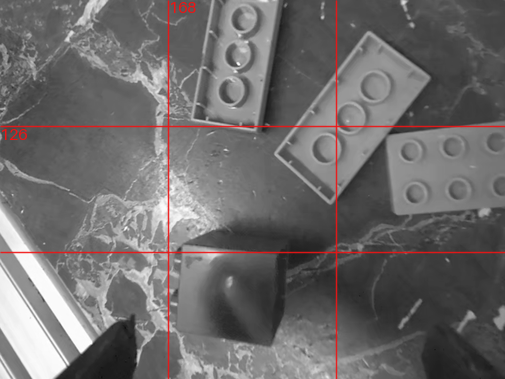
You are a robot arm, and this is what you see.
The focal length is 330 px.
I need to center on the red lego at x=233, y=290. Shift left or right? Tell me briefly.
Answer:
Relative to the end effector, the red lego at x=233, y=290 falls on the left.
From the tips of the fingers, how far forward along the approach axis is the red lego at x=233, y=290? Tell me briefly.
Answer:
To be level with the red lego at x=233, y=290, the gripper must still advance 1.1 in.
